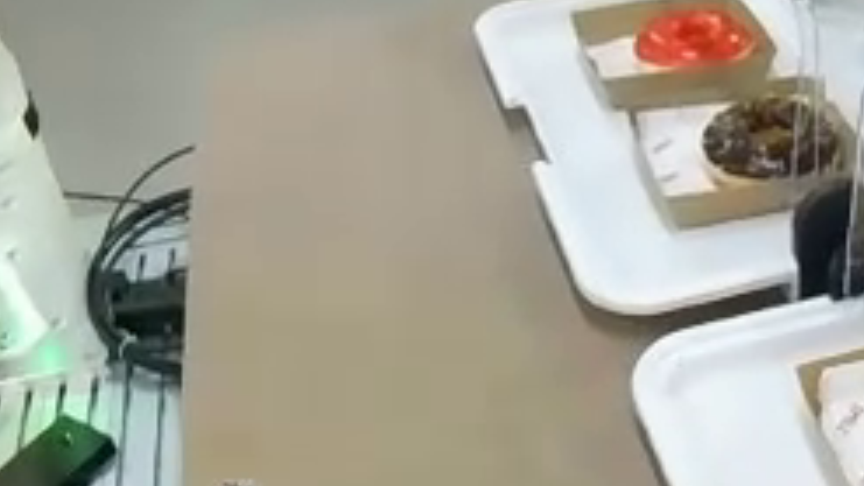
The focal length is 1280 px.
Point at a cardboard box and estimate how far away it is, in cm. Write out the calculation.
Pixel: (648, 89)
Edge pixels: (584, 63), (771, 37)
Size in pixels = √((771 − 584)² + (63 − 37)²) = 189 px
Real size ≈ 14.3 cm
Distance = focal length × real size ÷ size in pixels = 1280 × 14.3 ÷ 189 = 96.8 cm
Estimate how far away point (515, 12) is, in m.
1.06
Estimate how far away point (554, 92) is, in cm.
93.8
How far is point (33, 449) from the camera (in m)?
0.85
